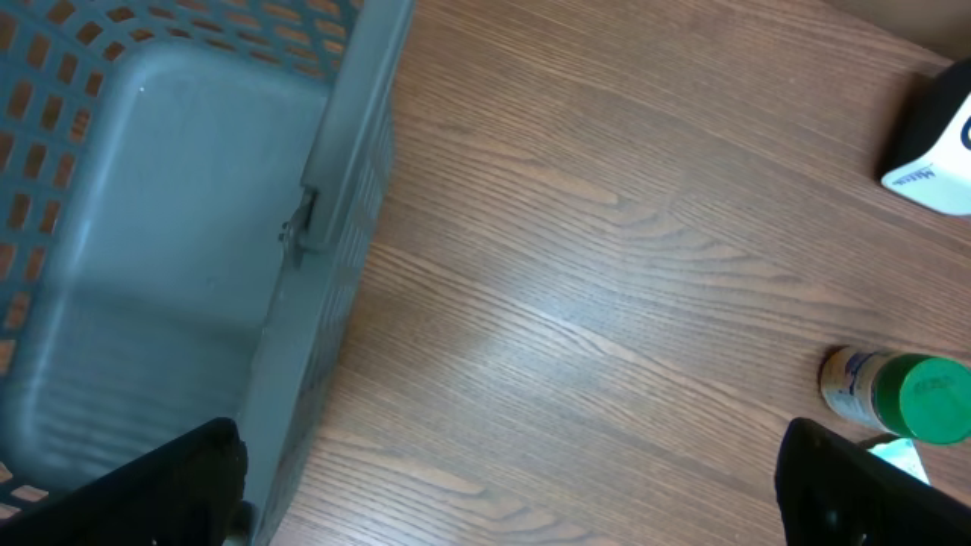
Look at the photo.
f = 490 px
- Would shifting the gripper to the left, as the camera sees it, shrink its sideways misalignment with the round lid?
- no
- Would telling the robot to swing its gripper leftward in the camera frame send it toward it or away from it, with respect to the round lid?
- away from it
